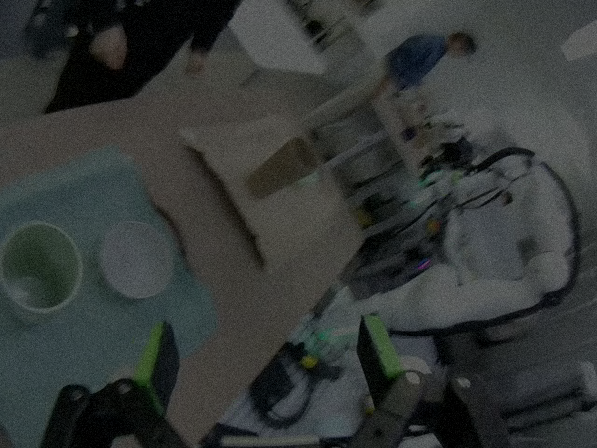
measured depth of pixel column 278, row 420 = 74.3 cm.
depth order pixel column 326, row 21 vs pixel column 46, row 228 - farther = Pixel column 326, row 21.
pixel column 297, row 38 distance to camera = 142.9 cm.
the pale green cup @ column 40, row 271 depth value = 34.9 cm.
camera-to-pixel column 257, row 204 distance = 76.9 cm.
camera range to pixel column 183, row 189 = 62.6 cm.
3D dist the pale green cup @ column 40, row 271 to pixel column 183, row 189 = 32.7 cm.
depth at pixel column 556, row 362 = 263.9 cm.
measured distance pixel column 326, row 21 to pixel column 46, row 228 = 419.6 cm.
